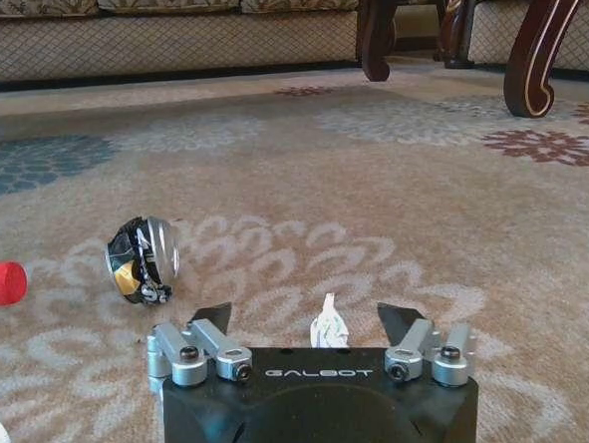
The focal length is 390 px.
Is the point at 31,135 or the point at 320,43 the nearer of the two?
the point at 31,135

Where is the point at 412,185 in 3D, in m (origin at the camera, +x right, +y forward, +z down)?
(0.155, 0.520, -0.048)

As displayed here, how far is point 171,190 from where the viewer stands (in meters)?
0.53

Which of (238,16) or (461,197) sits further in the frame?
(238,16)

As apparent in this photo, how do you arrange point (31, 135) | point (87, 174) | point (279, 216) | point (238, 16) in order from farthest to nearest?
point (238, 16), point (31, 135), point (87, 174), point (279, 216)

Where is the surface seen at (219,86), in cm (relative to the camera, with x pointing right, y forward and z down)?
(-28.8, 149.8, -52.0)

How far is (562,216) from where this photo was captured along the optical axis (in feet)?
1.39

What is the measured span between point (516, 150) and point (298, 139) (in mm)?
372

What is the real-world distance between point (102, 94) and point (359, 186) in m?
1.26

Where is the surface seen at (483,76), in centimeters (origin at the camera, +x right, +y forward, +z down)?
(71.1, 147.6, -54.6)

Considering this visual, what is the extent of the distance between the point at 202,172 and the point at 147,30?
1320 millimetres

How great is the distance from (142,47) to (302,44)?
0.71m

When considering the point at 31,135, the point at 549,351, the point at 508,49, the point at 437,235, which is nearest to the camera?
the point at 549,351

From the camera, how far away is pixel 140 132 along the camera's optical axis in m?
0.84

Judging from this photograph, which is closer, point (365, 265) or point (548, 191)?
point (365, 265)

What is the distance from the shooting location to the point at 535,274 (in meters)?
0.33

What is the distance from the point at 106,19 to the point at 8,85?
0.49 m

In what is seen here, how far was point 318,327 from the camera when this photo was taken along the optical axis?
0.878 feet

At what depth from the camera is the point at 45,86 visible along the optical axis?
5.289ft

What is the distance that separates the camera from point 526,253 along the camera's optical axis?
0.36m

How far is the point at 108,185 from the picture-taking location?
1.824 ft

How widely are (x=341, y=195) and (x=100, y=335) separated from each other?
31.8 centimetres

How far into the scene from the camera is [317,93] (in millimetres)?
1233
